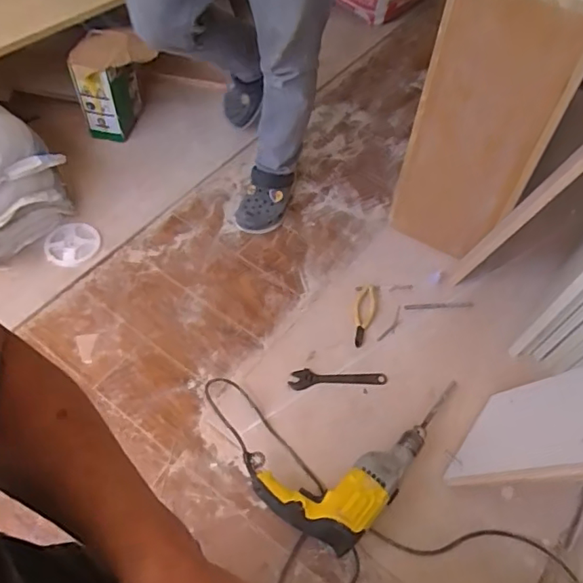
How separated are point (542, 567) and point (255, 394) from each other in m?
0.569

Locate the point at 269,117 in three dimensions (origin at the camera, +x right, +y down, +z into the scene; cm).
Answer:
(-4.6, -36.6, 114.3)

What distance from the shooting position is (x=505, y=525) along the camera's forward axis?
93.4cm

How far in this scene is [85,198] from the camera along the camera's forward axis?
1428 mm

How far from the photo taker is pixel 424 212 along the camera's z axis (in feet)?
4.037

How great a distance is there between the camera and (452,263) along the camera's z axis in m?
1.238

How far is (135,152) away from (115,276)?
397 millimetres

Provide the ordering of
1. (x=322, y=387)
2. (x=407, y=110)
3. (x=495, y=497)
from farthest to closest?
(x=407, y=110) → (x=322, y=387) → (x=495, y=497)

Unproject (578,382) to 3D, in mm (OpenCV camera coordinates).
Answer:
(458, 144, 864)

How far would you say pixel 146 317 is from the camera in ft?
3.835

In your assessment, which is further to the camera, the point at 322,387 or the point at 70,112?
the point at 70,112

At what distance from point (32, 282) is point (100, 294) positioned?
144 mm

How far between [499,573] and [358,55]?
1.407 meters

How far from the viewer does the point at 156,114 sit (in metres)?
1.417

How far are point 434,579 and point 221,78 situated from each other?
1.290 m

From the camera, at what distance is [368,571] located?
0.902m

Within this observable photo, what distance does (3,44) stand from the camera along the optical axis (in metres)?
1.242

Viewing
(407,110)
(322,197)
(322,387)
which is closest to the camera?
(322,387)

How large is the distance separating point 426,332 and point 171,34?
0.775 m

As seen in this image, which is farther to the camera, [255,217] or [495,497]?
[255,217]

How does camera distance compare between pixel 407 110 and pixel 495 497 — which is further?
pixel 407 110

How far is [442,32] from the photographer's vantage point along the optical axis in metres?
0.937

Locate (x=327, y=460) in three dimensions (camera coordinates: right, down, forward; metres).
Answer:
(0.067, 0.314, 1.007)
